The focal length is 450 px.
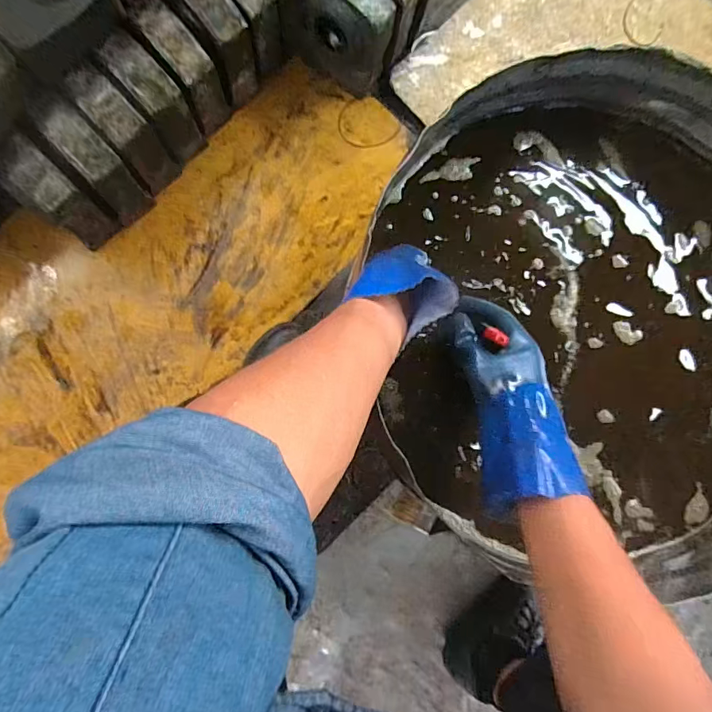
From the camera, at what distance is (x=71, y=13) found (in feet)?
2.151

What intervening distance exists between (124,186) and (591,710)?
891mm

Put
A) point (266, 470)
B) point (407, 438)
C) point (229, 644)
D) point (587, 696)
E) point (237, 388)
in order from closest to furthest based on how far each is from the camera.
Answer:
point (229, 644), point (266, 470), point (237, 388), point (587, 696), point (407, 438)

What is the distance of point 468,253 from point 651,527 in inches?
15.67

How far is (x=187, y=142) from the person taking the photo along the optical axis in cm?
83.1

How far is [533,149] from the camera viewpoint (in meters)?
0.568

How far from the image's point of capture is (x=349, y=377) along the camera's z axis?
29.9cm

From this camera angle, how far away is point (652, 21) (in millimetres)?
994

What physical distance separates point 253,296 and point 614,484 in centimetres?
65.2

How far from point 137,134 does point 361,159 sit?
40.3 cm

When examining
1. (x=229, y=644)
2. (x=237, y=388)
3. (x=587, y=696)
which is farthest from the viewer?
(x=587, y=696)

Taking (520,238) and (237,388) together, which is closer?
(237,388)

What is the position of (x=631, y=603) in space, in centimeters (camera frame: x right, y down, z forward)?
(18.4, 16.5, 30.0)

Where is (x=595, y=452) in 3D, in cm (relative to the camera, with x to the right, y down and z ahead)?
(28.9, 11.6, 54.3)

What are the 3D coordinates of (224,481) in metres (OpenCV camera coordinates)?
(-0.053, 0.051, 0.182)

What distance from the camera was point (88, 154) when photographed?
68.7cm

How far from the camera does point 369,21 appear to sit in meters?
0.742

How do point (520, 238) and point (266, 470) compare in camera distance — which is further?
point (520, 238)

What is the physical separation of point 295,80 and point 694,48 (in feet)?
2.913

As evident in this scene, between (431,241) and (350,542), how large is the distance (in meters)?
0.532

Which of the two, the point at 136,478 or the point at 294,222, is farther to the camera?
the point at 294,222

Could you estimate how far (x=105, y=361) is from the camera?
0.818m

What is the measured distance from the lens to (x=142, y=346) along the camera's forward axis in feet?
2.724
